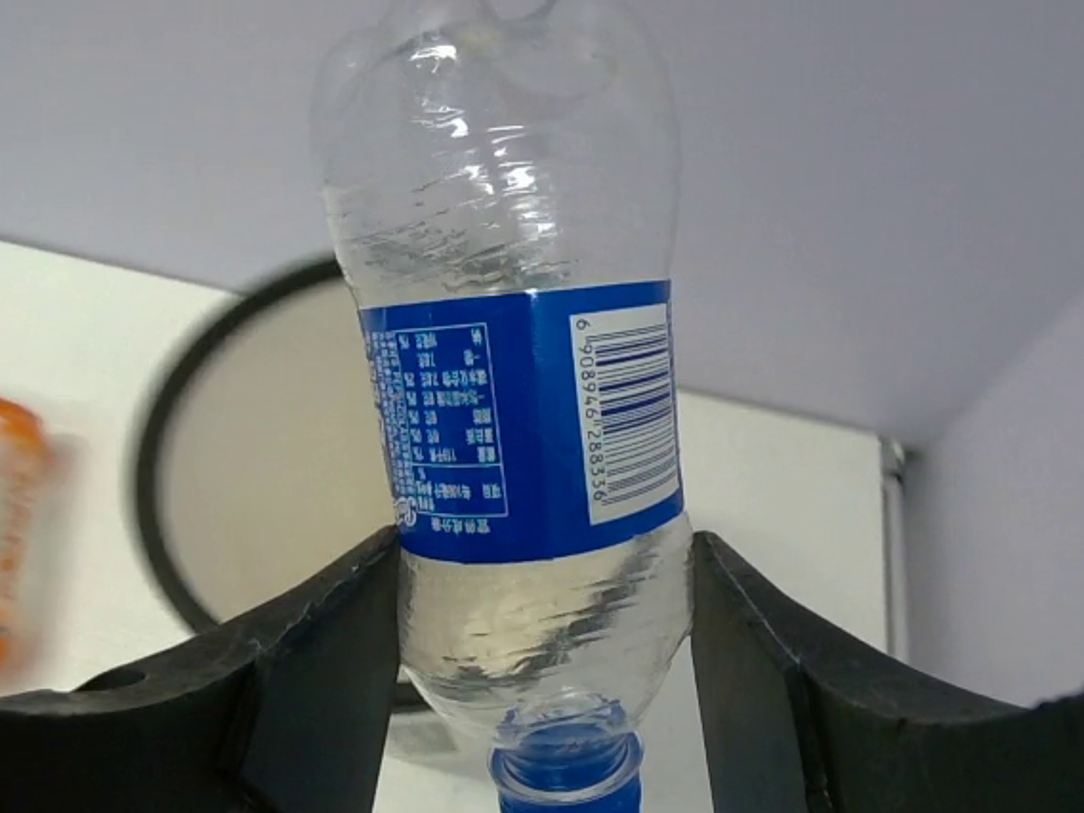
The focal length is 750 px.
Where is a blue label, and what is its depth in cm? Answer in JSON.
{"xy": [525, 401], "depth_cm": 11.8}
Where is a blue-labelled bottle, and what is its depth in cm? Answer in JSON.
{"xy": [499, 144], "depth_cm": 11.9}
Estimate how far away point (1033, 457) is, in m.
0.478
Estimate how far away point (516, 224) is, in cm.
11.7
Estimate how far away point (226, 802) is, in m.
0.073
